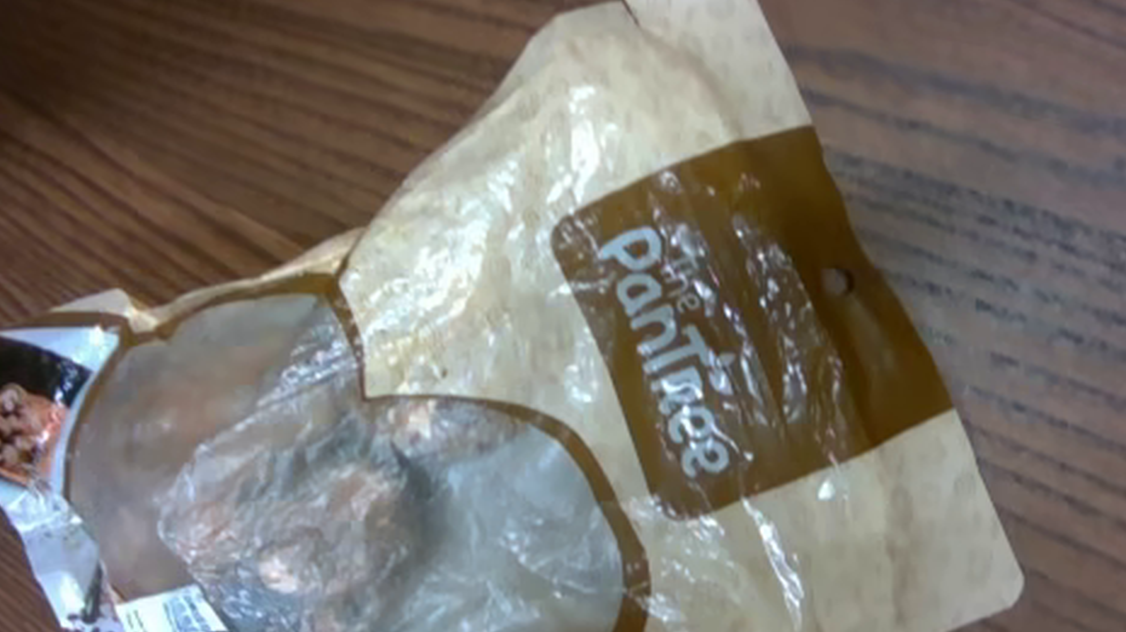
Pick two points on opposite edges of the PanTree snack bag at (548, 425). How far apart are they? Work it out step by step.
Actual size ≈ 19.3 cm
Opposite edges: (130, 631), (871, 268)
Size in the image = √((871 − 130)² + (631 − 268)²) = 825 px
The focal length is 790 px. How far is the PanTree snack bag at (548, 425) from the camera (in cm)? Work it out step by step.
Distance = focal length × actual size / size in the image = 790 × 19.3 / 825 = 18.5 cm
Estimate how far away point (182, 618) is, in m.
0.184
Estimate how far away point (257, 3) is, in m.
0.209
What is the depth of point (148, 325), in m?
0.193
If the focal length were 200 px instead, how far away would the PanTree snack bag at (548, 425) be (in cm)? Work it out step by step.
Distance = focal length × actual size / size in the image = 200 × 19.3 / 825 = 4.7 cm
